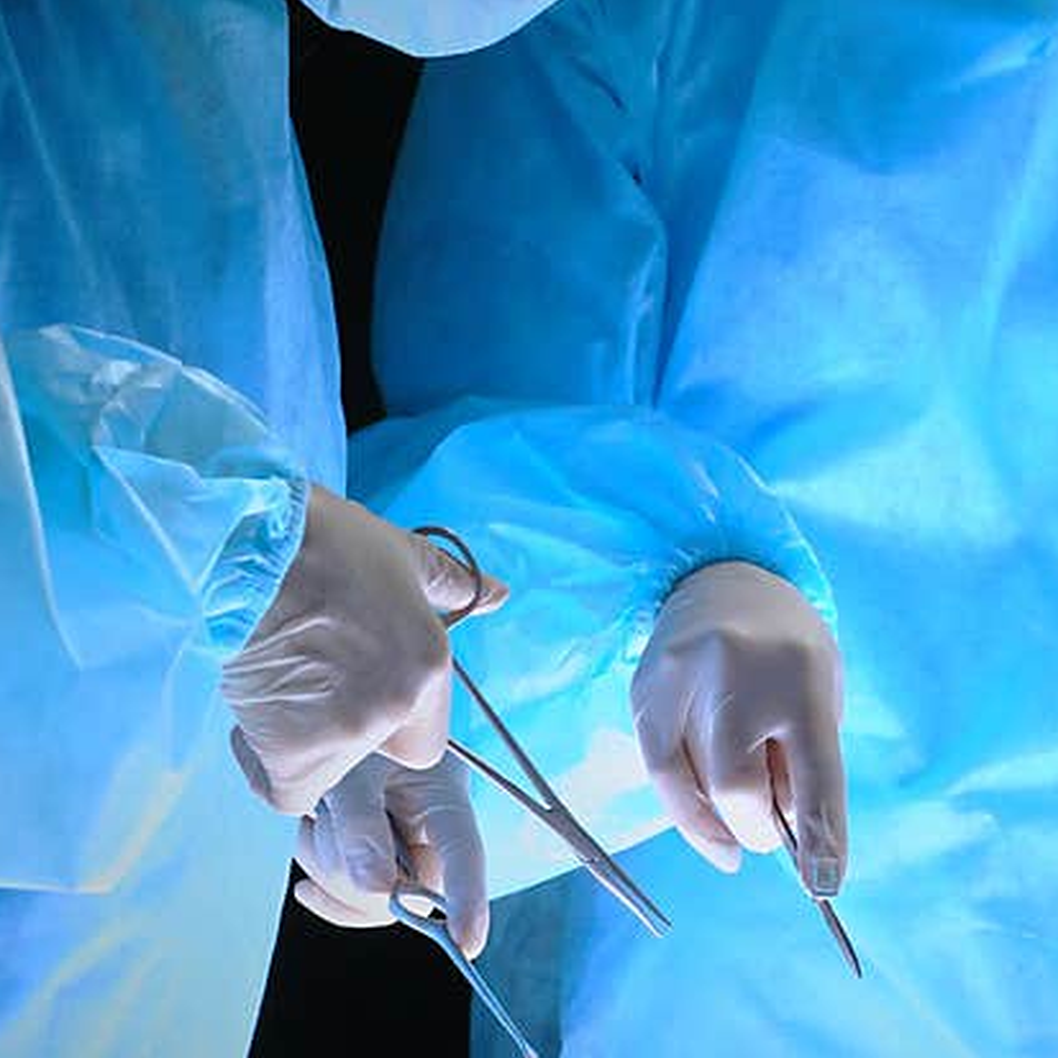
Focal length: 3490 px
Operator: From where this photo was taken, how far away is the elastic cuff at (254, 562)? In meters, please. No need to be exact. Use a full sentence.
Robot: Looking through the camera, the elastic cuff at (254, 562) is about 1.3 meters away.
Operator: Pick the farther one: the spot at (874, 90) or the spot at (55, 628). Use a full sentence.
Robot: When the spot at (874, 90) and the spot at (55, 628) are compared by camera distance, the farther is the spot at (874, 90).
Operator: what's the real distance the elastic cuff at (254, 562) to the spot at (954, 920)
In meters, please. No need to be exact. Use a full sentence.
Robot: The spot at (954, 920) lies at a distance from the elastic cuff at (254, 562) of about 0.4 meters.
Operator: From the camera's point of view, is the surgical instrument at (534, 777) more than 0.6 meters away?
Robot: Yes.
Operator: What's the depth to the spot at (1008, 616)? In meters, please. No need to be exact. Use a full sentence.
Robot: Along the camera's viewing axis, the spot at (1008, 616) is 1.6 meters out.
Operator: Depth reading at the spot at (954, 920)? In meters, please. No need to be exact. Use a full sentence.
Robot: Looking through the camera, the spot at (954, 920) is about 1.6 meters away.
